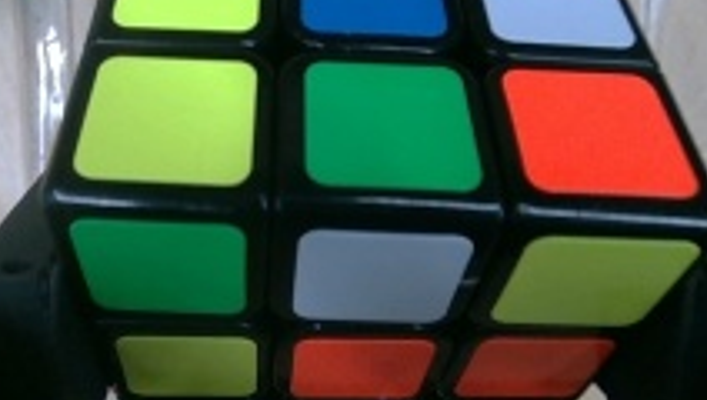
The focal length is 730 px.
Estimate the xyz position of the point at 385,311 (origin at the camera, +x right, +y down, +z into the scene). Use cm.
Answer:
(0.3, 1.2, 7.8)

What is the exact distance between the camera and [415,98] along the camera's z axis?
0.07 m

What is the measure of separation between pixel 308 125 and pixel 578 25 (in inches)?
1.30

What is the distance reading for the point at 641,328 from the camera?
0.08m

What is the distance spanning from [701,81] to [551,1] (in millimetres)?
195

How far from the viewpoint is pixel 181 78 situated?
0.07m

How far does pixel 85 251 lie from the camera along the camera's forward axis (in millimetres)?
67

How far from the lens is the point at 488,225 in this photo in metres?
0.07

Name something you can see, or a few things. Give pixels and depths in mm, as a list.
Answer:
- puzzle cube (358,165): 67 mm

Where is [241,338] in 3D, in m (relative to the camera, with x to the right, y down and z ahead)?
(-0.013, 0.015, 0.081)

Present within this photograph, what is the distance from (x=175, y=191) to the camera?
0.06 meters

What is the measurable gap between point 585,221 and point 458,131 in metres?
0.01

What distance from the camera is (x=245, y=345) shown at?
0.08m

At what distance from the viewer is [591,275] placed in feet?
0.24

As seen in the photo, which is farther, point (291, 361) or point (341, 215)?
point (291, 361)

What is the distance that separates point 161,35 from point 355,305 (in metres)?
0.04
